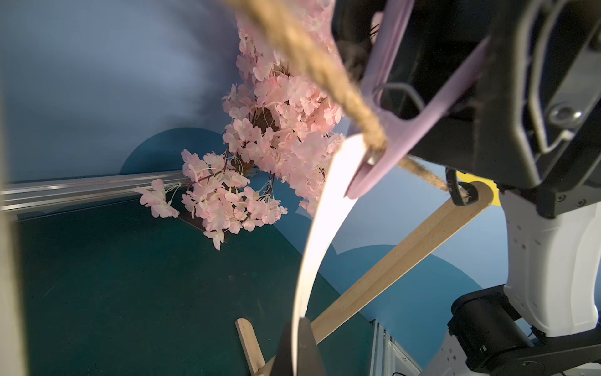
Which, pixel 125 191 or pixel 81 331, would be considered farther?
pixel 125 191

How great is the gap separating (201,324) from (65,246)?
10.30 inches

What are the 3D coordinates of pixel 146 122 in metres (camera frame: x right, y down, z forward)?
(-0.296, -0.143, 0.413)

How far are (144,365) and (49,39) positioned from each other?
426mm

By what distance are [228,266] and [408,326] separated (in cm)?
63.2

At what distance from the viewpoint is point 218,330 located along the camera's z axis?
41.3cm

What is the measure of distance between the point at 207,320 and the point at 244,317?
0.268 ft

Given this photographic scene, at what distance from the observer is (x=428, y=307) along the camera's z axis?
680 mm

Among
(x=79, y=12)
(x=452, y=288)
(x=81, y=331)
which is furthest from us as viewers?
(x=452, y=288)

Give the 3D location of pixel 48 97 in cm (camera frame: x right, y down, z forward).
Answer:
(-34.3, -13.3, 29.0)

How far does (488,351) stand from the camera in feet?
0.91

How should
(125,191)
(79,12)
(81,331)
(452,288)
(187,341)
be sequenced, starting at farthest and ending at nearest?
(452,288)
(125,191)
(187,341)
(81,331)
(79,12)

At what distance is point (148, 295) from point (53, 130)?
0.938 ft

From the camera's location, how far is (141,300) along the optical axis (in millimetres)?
368

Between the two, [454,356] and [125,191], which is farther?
[125,191]

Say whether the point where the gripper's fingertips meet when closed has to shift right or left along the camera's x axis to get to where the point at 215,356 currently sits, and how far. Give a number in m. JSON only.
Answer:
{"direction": "left", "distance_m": 0.148}

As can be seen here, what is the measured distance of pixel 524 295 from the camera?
0.24 metres

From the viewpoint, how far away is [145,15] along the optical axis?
0.994ft

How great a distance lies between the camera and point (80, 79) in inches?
11.90

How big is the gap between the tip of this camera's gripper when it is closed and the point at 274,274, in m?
0.53

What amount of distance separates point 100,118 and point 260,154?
0.27 metres

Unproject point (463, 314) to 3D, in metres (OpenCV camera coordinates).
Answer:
(0.254, 0.163, 0.320)

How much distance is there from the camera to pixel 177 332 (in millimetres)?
368

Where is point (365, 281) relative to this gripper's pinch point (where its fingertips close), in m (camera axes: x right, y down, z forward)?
(0.090, 0.050, 0.182)

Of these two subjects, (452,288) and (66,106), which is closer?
(66,106)

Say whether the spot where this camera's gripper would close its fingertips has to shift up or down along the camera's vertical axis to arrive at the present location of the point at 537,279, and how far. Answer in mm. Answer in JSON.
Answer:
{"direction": "down", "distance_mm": 25}

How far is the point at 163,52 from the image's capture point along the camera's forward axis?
35.0 cm
